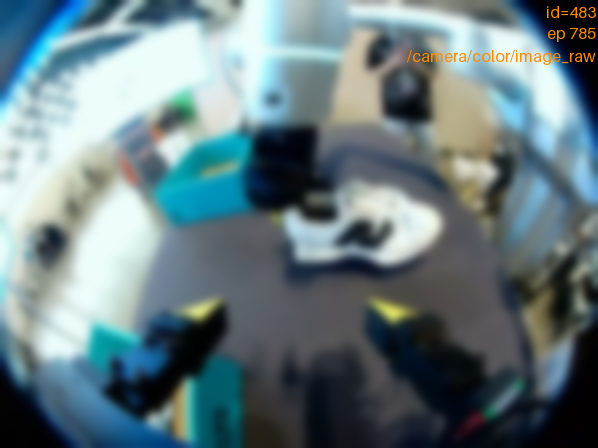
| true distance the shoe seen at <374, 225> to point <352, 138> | 71.6 cm. |
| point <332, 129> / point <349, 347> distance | 99.7 cm. |
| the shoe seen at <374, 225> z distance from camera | 28.4 cm. |
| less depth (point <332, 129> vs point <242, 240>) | Point <242, 240>. |
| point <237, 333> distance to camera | 32.2 cm. |
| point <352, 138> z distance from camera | 84.0 cm. |
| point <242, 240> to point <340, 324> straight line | 30.8 cm. |
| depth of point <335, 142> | 81.8 cm. |
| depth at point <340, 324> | 31.1 cm. |
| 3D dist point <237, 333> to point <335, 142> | 81.9 cm. |
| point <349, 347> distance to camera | 28.1 cm. |
